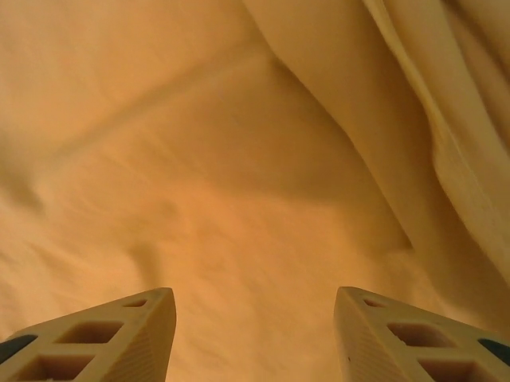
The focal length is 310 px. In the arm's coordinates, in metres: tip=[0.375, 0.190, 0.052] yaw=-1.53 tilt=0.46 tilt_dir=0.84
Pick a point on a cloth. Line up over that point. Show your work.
Cloth: at (172, 159)
Going straight down, the gripper lands at: (288, 257)
Offset right in the image ≈ -0.054 m
Offset up in the image ≈ 0.039 m
Image right, in the arm's axes = (cos(yaw), sin(yaw)) = (cos(-1.53), sin(-1.53)) = (0.041, -0.999)
Image up, in the arm's axes = (-sin(yaw), cos(yaw)) = (0.999, 0.041)
Move = offset right · image right + offset up · image up = -0.054 · (0.041, -0.999) + 0.039 · (0.999, 0.041) = (0.037, 0.056) m
New position = tip + move = (0.375, 0.190) + (0.037, 0.056) = (0.412, 0.246) m
Length of the move = √(0.037² + 0.056²) = 0.067 m
Lined up before moving (within 0.02 m)? 0.067 ≥ 0.02, so no
